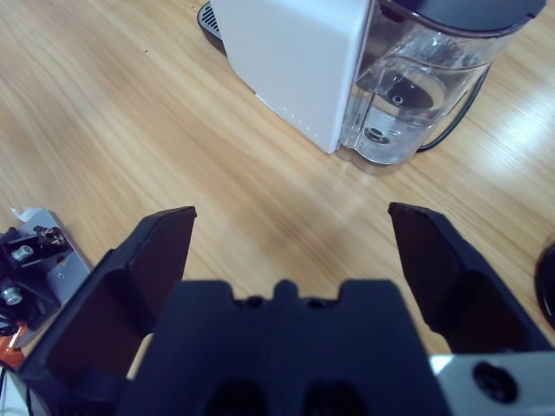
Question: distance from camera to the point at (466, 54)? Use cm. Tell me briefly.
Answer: Looks like 13.1 centimeters.

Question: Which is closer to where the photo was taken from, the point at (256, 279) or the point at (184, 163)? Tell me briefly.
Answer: Looks like the point at (256, 279).

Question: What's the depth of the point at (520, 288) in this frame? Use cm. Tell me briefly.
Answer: The depth is 24.2 centimeters.

